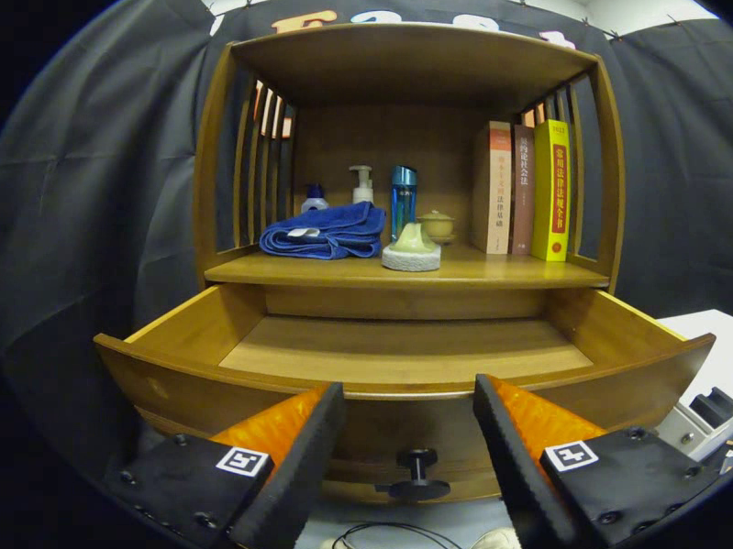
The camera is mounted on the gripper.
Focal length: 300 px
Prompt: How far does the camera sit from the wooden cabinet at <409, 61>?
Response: 37.2 cm.

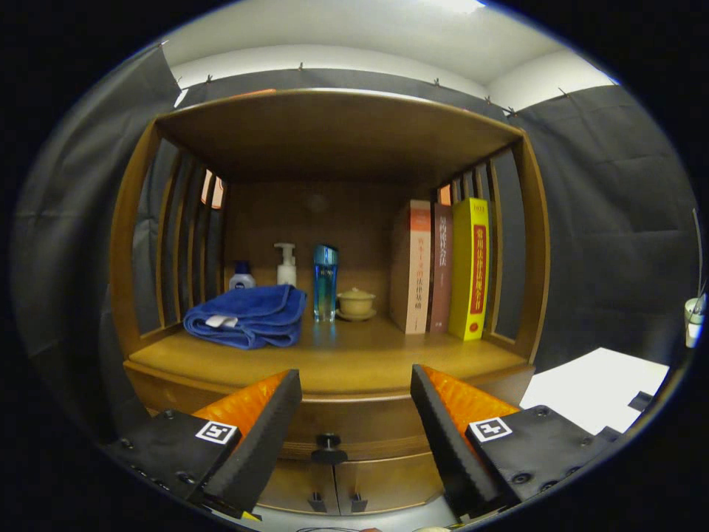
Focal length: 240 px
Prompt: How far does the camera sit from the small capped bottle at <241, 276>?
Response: 51.1 cm.

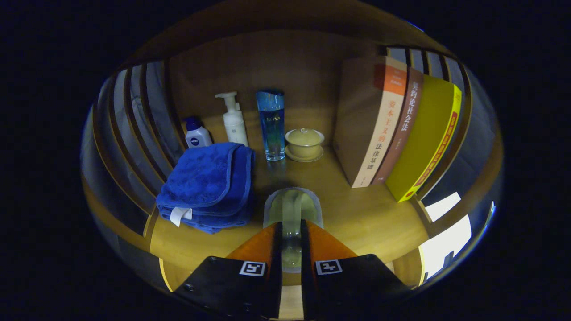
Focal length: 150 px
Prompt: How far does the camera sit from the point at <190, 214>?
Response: 17.3 cm.

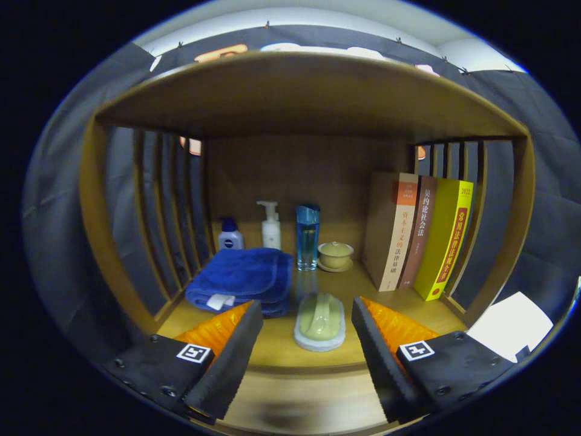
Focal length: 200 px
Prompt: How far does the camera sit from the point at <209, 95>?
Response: 17.3 cm.

